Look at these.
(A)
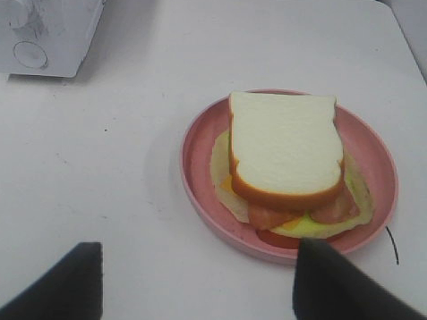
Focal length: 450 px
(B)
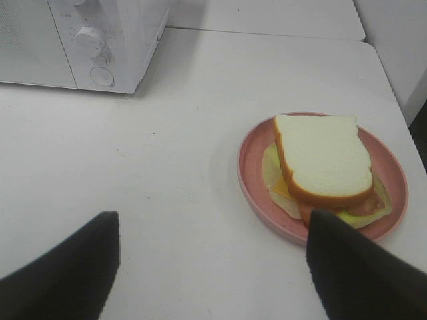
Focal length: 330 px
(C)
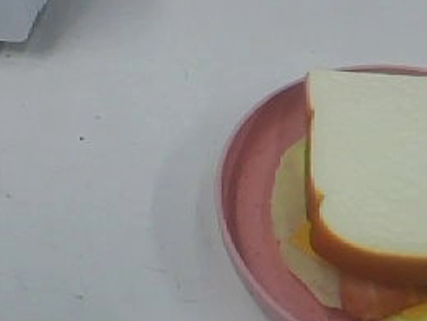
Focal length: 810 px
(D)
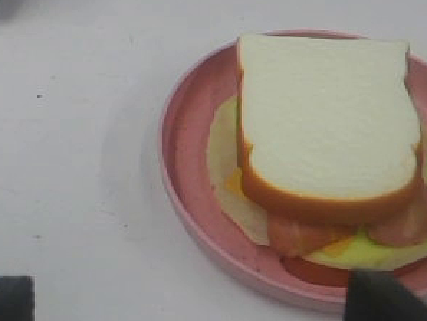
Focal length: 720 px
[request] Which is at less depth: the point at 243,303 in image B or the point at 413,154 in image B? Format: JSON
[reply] {"result": "point at 243,303 in image B"}
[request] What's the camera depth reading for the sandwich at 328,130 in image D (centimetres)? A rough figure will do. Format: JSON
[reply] {"result_cm": 41}
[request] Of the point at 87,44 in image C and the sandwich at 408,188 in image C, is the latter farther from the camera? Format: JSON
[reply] {"result": false}
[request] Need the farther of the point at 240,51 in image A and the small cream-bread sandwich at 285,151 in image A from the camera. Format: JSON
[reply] {"result": "point at 240,51 in image A"}
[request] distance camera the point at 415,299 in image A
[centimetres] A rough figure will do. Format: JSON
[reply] {"result_cm": 39}
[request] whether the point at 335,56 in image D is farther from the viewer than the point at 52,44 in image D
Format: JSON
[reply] {"result": false}
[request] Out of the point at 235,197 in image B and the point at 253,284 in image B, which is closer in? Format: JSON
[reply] {"result": "point at 253,284 in image B"}
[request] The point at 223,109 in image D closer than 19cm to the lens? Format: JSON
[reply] {"result": false}
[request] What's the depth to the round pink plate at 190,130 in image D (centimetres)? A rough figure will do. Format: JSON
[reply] {"result_cm": 45}
